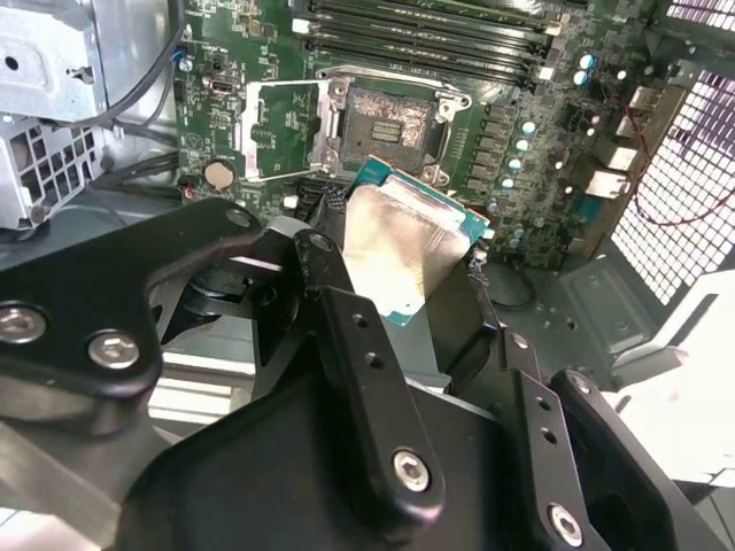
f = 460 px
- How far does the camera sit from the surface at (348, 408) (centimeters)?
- Approximately 6.9 centimeters.
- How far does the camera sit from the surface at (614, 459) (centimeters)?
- Approximately 9.4 centimeters.
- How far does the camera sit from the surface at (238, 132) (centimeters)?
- Approximately 31.4 centimeters.
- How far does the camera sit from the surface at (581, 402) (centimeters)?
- Approximately 10.5 centimeters.
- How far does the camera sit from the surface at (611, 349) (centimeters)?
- Approximately 25.8 centimeters.
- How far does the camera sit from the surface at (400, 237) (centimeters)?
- Approximately 14.4 centimeters.
